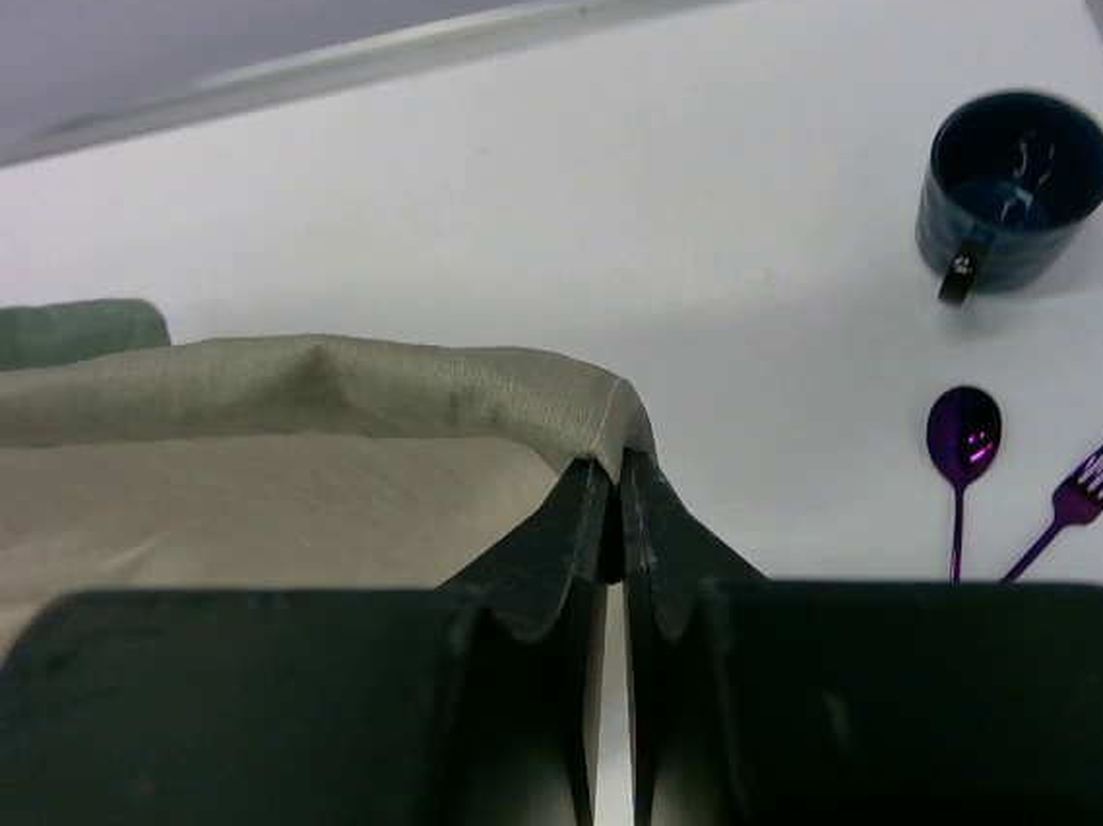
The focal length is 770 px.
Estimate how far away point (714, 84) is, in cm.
55.1
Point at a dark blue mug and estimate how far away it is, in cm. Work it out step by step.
Location: (1022, 165)
Endpoints: (933, 142), (1065, 247)
Size in pixels = √((1065 - 933)² + (247 - 142)²) = 169 px
Actual size ≈ 8.8 cm
Distance from the camera = focal length × actual size / size in pixels = 770 × 8.8 / 169 = 40.1 cm
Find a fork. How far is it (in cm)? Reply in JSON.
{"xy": [1088, 491], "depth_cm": 40.8}
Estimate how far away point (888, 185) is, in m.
0.497
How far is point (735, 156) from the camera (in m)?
0.526
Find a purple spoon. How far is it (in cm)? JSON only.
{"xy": [962, 423], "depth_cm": 41.4}
